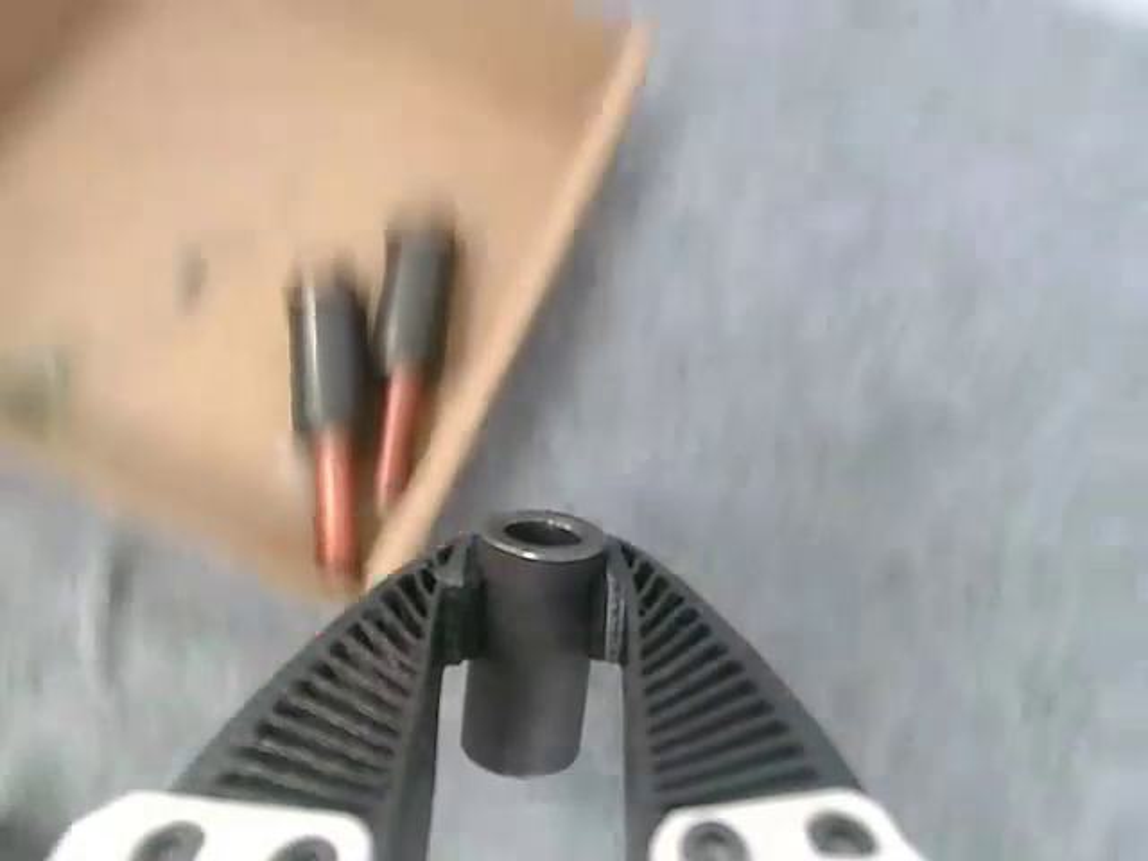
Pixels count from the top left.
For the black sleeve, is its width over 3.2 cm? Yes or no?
no
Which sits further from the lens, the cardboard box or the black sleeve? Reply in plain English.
When the black sleeve and the cardboard box are compared by camera distance, the farther is the cardboard box.
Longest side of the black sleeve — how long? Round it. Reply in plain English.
The maximum extent of the black sleeve is roughly 4 cm.
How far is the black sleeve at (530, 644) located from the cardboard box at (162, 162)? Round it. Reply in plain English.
As the crow flies, the black sleeve to the cardboard box is 20 cm.
